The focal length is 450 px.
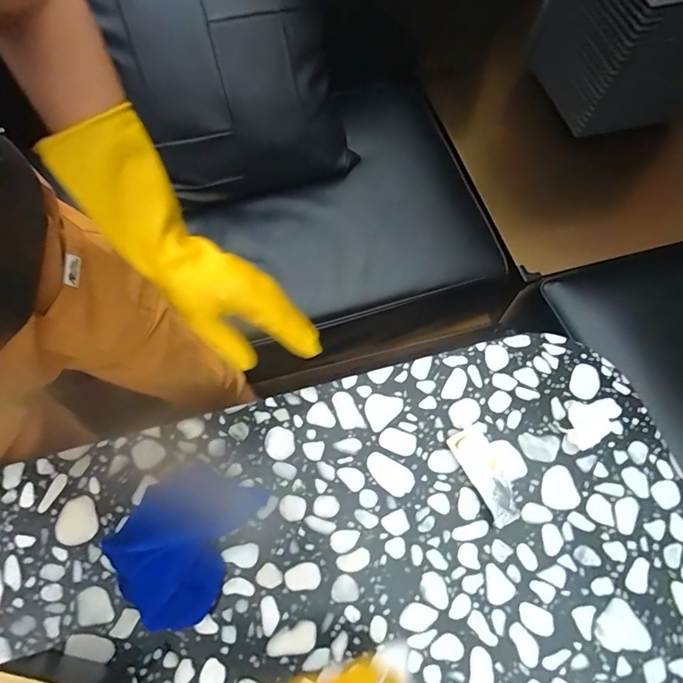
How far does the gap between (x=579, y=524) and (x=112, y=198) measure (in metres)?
0.56

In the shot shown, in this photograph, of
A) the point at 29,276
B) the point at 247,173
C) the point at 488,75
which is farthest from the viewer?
the point at 488,75

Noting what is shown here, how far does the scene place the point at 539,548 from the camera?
1.603 ft

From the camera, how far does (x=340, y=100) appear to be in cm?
92.1

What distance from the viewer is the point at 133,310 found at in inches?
21.50

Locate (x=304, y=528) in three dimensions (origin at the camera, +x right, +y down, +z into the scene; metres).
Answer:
(-0.040, 0.205, 0.496)

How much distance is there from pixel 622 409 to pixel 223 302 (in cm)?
48.3

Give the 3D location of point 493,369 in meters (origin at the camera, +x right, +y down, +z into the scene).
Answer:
(0.192, 0.035, 0.573)

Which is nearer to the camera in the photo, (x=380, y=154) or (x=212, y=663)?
(x=212, y=663)

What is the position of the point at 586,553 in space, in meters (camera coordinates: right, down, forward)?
(0.263, 0.227, 0.487)

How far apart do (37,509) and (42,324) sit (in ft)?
0.70

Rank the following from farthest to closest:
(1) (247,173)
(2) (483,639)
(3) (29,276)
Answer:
(1) (247,173)
(2) (483,639)
(3) (29,276)

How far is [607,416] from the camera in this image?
1.787 ft

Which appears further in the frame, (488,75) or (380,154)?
(488,75)

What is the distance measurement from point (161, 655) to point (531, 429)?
46.4 centimetres

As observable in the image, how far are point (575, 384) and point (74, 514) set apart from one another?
60.4 centimetres

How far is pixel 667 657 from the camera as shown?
0.45 m

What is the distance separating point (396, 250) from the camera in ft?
3.10

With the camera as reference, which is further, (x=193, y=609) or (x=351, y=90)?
(x=351, y=90)

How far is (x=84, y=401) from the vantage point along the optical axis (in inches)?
32.46

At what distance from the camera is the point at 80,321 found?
48.7cm

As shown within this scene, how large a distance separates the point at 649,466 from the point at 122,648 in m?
0.60

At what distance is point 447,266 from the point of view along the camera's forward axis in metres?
0.92
